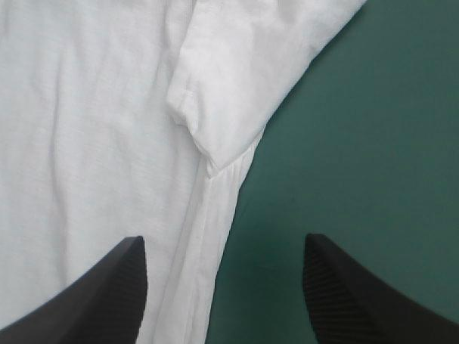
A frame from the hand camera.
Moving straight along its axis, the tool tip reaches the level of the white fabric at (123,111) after 20.5 cm.
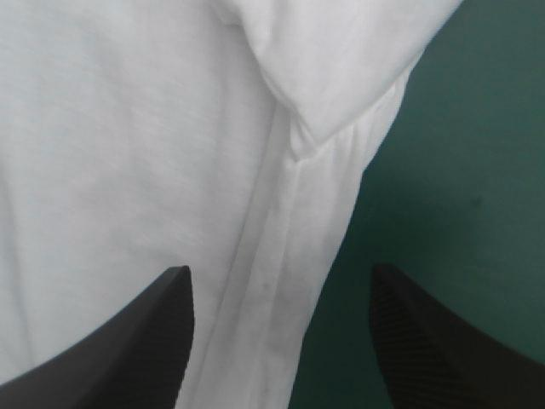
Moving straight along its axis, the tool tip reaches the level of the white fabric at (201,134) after 5.5 cm.
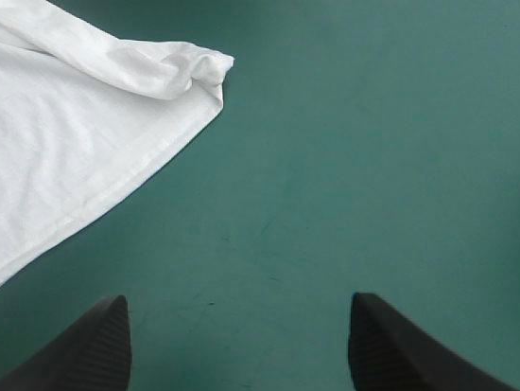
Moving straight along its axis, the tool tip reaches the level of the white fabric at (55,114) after 31.8 cm.
